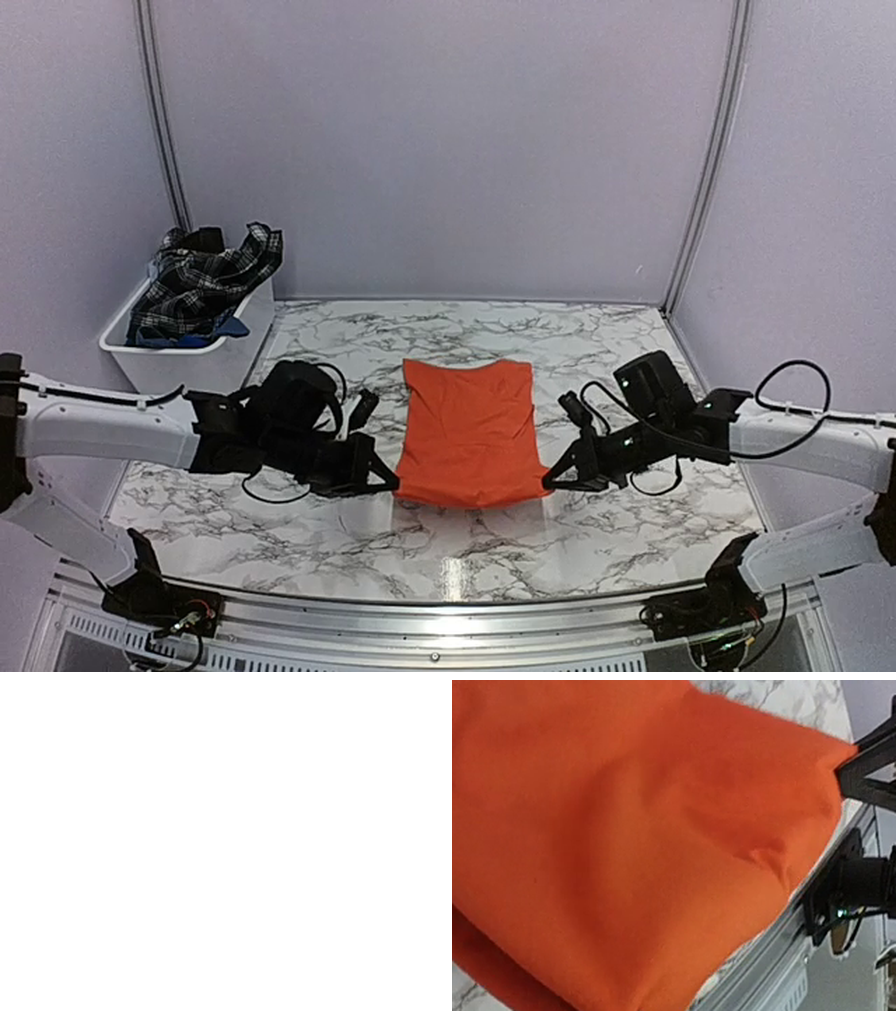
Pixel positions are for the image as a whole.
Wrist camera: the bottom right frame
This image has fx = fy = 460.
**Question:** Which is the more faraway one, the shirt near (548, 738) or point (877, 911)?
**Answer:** Point (877, 911) is the more distant one.

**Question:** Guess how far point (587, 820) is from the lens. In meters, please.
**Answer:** About 0.189 meters from the camera.

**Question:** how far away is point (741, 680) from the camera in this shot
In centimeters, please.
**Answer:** Roughly 37.7 centimeters from the viewpoint.

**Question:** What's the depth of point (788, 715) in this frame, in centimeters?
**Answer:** 44.5 centimeters.

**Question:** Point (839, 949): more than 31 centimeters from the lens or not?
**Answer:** Yep

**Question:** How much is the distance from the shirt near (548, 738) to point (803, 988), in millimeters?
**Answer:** My estimate is 403 millimeters.

